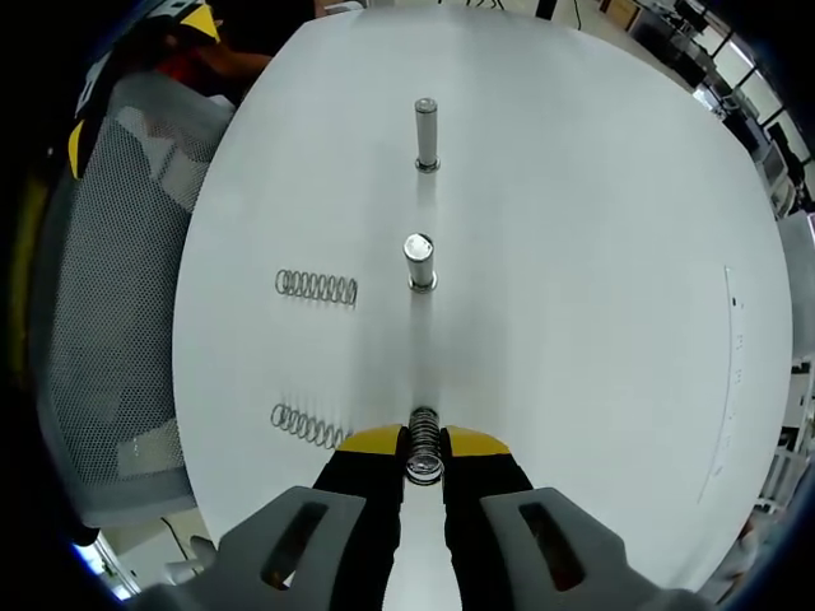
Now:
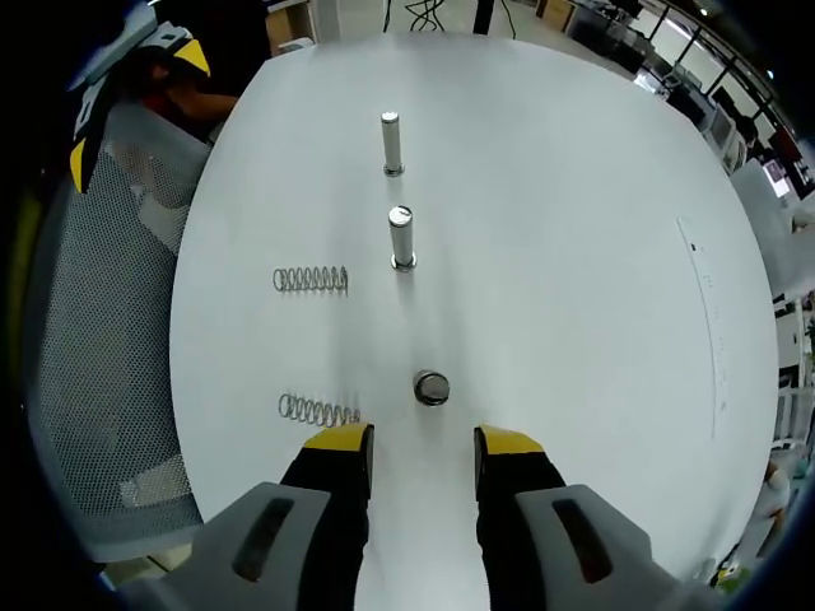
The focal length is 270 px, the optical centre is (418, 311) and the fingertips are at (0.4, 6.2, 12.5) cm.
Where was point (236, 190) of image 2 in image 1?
[251, 170]
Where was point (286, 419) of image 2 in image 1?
[277, 429]
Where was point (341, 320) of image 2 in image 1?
[345, 334]
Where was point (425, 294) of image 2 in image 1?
[442, 320]
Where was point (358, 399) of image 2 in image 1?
[353, 419]
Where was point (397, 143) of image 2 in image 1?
[434, 135]
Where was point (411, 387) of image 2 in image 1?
[408, 417]
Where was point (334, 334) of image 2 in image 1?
[335, 349]
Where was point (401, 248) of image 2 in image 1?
[419, 272]
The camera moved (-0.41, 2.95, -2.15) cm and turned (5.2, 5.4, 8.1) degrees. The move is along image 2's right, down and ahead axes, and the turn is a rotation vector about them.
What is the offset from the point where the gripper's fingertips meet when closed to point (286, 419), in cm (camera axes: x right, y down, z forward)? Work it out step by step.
Match in image 1: (277, 429)
Lens distortion: too large to triangulate
Estimated depth ≈ 15.6 cm
Right of the camera ≈ -8.9 cm
Down from the camera ≈ 7.3 cm
Offset = (right, down, depth) − fingertips = (-8.9, 7.3, 15.6) − (0.4, 6.2, 12.5) = (-9.3, 1.1, 3.1) cm
If I closed now, would that point be between the fingertips? no
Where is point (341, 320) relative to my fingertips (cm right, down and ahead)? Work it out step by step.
Match in image 1: (345, 334)
Lens distortion: small
With the camera's turn undone = (345, 334) rotated by (-5.2, -5.4, -8.1) degrees = (322, 372)
Shift in y = 372 − 320 = 52 px
Pixels from centre = 372 − 311 = 61 px
Depth = (focal length × move down − pixels from centre × move ahead) ÷ shift = (270 × 2.95 − 61 × (-2.15)) ÷ 52 = (796.5 − (-131.15)) ÷ 52 = 927.65 ÷ 52 = 17.8 cm
Right of the camera = (x − centre x) × depth ÷ focal length = (341 − 418) × 17.8 ÷ 270 = -5.1 cm
Down from the camera = (y − centre y) × depth ÷ focal length = (320 − 311) × 17.8 ÷ 270 = 0.6 cm
Offset = (right, down, depth) − fingertips = (-5.1, 0.6, 17.8) − (0.4, 6.2, 12.5) = (-5.5, -5.6, 5.3) cm
If I closed now, would that point be between the fingertips? no
